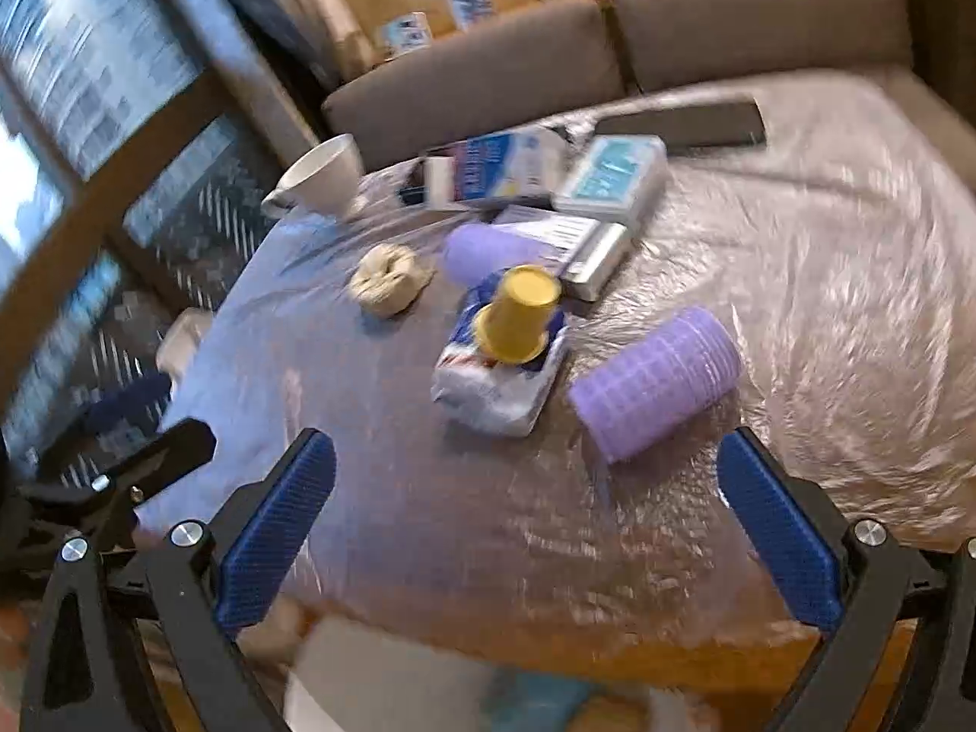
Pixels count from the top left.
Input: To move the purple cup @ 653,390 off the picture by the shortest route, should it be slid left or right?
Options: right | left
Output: right
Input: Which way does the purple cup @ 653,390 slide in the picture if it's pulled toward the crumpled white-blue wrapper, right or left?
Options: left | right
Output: left
